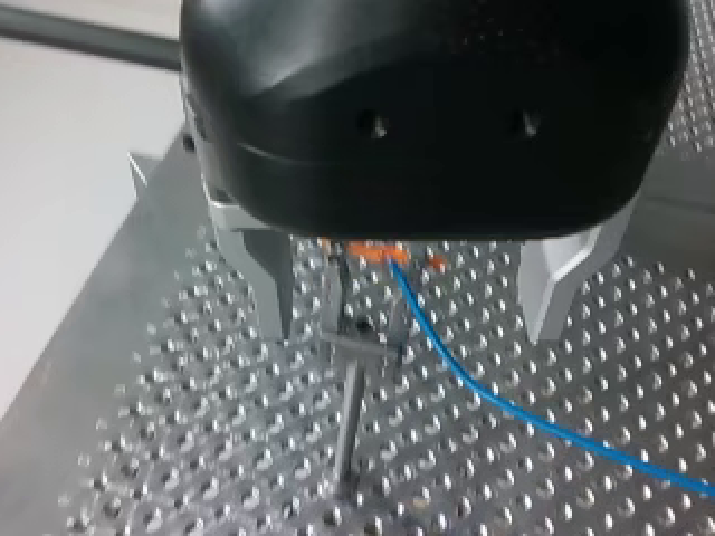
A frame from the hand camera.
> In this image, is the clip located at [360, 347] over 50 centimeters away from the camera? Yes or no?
No
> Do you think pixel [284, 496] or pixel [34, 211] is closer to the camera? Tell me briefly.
In the comparison between pixel [284, 496] and pixel [34, 211], the closer to the camera is pixel [284, 496].
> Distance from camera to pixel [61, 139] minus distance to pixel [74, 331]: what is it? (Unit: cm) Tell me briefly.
The range offset of pixel [61, 139] beyond pixel [74, 331] is 15.8 centimeters.
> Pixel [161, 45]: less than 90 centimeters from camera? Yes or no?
Yes
